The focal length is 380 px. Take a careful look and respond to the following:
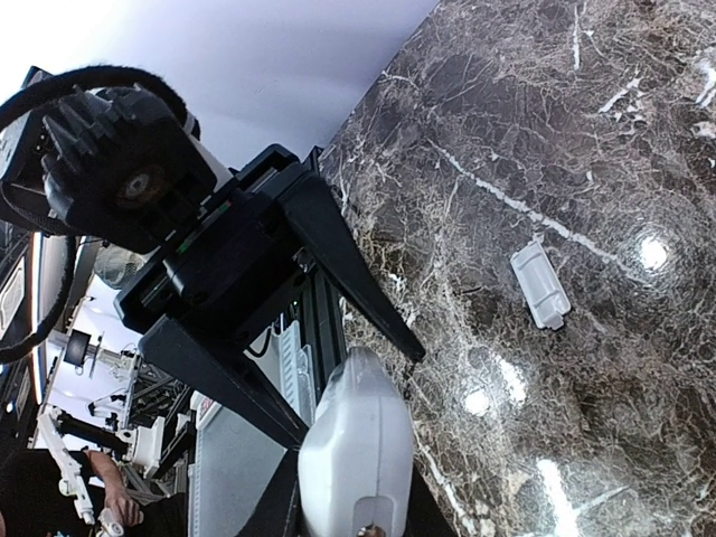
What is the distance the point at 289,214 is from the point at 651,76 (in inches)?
9.70

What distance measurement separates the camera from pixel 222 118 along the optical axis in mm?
625

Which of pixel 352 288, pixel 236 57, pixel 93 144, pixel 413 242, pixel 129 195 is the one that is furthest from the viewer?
pixel 236 57

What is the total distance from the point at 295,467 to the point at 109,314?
366.0 centimetres

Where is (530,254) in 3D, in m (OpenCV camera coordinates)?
(0.116, -0.009, 0.224)

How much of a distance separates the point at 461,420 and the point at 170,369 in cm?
18.0

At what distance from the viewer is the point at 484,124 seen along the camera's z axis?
12.15 inches

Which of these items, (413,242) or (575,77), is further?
(413,242)

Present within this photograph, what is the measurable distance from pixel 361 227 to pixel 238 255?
29.4 cm

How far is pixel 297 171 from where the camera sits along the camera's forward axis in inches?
5.67

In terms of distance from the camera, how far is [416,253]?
33.0 centimetres

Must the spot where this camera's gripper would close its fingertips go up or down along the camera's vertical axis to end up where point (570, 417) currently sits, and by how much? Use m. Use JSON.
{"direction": "down", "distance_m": 0.025}

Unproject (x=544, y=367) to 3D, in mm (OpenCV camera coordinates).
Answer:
(111, 55, 192)

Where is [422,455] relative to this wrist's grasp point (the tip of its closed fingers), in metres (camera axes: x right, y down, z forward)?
(0.051, 0.076, 0.146)

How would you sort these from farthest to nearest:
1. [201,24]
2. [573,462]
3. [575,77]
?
[201,24] → [575,77] → [573,462]

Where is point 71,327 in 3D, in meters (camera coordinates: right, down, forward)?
(-2.473, 0.520, 2.794)

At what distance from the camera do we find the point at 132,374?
9.265 feet

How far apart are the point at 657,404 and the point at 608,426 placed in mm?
27

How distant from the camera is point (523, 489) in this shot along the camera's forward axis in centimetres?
17.0

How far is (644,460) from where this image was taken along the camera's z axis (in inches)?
4.86

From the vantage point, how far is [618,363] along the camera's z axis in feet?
0.51

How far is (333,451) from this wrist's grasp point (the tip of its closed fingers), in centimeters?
4.1

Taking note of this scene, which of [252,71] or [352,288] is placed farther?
[252,71]

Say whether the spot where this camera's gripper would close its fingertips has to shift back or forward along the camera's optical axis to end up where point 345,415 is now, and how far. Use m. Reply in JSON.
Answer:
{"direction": "back", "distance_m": 0.032}

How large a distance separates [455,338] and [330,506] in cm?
21.5

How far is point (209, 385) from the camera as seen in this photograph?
12.6 cm

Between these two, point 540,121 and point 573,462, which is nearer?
point 573,462
